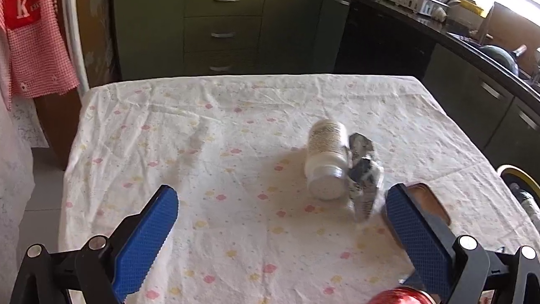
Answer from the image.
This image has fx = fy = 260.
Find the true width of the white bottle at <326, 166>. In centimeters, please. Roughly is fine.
4
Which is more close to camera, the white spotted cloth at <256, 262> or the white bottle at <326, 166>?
white spotted cloth
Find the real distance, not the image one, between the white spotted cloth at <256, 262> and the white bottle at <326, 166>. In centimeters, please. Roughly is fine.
11
